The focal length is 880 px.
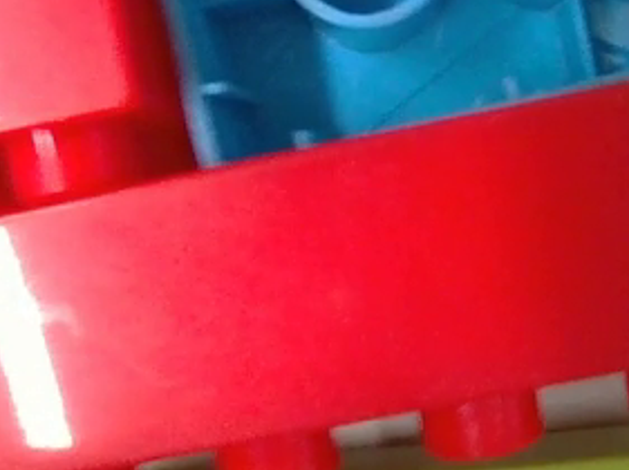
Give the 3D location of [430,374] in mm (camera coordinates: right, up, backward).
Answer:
(8, -10, -60)

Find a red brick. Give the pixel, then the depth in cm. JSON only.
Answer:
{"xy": [345, 292], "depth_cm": 6.0}

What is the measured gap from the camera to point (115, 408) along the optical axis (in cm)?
6.2

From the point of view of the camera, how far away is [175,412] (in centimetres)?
6.2

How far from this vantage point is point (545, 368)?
59 mm

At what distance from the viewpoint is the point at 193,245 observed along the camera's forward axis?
0.061 m

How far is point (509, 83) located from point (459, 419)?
0.105 feet

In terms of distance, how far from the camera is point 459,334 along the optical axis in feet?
0.195

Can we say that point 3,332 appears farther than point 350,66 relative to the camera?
No

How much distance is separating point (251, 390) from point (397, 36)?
0.110ft

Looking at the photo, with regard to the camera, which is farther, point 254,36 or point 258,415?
point 254,36

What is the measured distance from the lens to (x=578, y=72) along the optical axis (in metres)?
0.075

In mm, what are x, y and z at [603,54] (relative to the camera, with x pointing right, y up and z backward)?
(27, 17, -80)

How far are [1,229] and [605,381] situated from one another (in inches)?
2.38

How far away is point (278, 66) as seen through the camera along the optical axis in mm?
83

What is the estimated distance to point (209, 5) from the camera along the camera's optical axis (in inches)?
2.83
